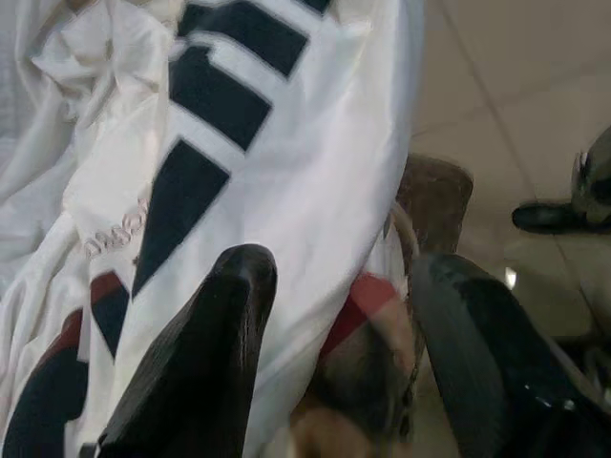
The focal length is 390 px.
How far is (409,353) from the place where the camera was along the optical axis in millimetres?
176

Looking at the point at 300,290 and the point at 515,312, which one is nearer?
the point at 515,312

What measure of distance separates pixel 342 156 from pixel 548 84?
3.139ft

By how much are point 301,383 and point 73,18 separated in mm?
299

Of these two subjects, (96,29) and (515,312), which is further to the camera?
(96,29)

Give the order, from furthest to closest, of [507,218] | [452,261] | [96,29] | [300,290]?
[507,218], [96,29], [300,290], [452,261]

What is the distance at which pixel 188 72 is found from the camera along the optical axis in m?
0.17

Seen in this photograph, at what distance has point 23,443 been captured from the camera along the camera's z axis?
0.571ft

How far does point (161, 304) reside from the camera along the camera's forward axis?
0.14 metres

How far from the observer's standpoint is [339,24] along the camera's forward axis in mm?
177

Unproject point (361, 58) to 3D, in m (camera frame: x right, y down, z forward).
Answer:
(0.025, -0.079, 0.177)

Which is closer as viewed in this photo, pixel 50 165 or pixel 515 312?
pixel 515 312

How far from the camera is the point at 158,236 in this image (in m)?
0.15

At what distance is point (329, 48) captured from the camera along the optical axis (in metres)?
0.17

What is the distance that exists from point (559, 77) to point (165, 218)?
1038 mm

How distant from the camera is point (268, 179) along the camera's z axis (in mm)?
165

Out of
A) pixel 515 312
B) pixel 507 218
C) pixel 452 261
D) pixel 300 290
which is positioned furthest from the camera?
pixel 507 218

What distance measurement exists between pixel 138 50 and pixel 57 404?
0.23 m

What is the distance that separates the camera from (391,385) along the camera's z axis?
16.8cm

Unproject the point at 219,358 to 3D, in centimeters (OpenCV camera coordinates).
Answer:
(-1.4, 2.1, 6.3)

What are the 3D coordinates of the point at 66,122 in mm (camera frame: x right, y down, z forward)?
(-189, -83, 298)

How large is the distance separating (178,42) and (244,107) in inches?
2.24

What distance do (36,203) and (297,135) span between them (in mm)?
224
